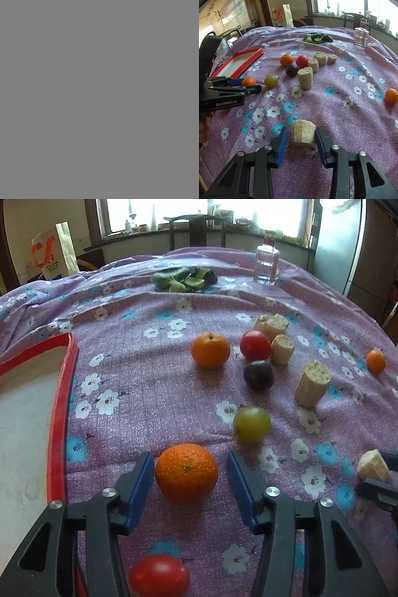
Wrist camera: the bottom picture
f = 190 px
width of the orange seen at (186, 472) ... 3.5 centimeters
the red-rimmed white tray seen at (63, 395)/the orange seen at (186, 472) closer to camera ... the orange
